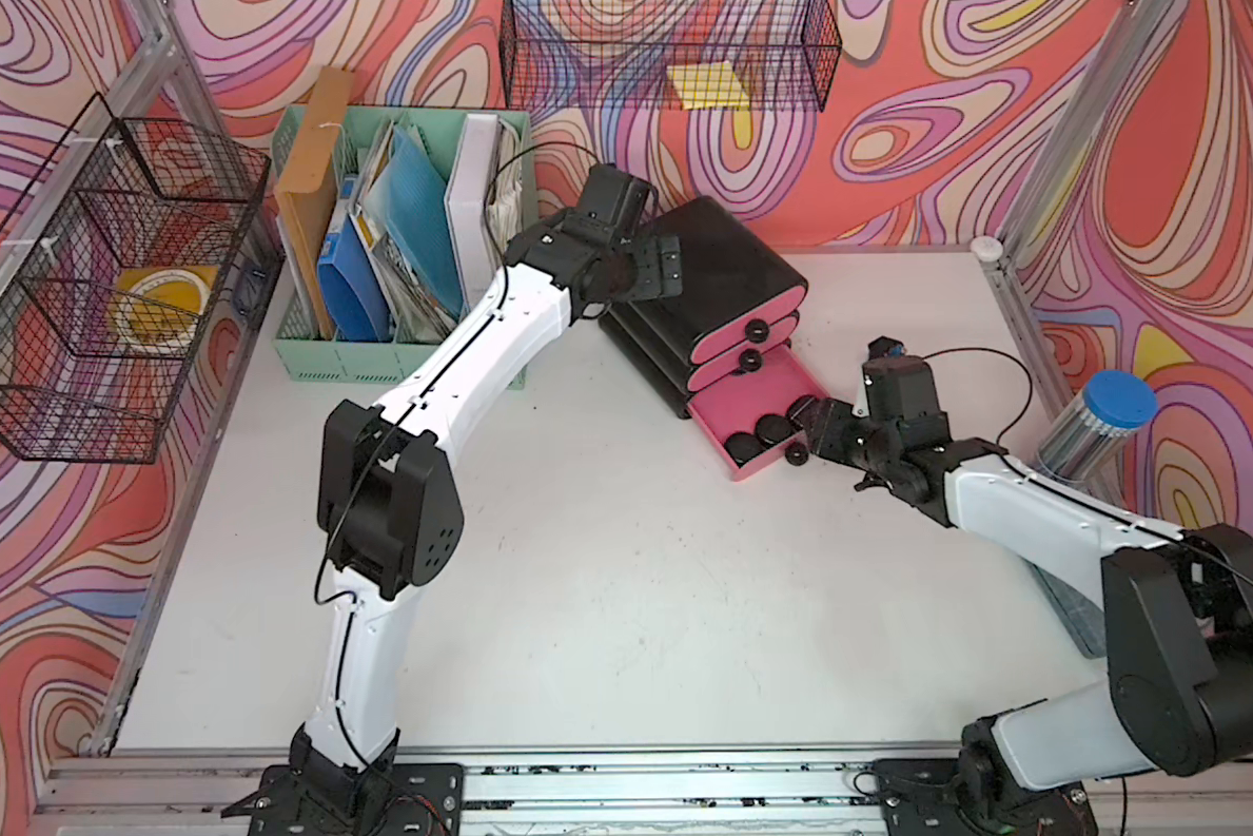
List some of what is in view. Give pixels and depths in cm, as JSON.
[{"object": "pink top drawer", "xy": [757, 328], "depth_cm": 92.9}, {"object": "yellow tape roll", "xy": [157, 308], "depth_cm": 71.1}, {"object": "yellow sticky note pad", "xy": [711, 84], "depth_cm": 93.0}, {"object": "brown cardboard folder", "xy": [308, 201], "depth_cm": 82.3}]
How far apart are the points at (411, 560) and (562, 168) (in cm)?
73.7
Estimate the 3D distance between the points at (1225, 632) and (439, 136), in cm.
94.0
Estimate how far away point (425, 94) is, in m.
1.057
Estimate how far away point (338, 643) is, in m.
0.600
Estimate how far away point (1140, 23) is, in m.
0.939
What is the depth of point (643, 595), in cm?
89.3
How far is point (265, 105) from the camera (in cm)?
105.4
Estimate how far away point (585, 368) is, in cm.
108.8
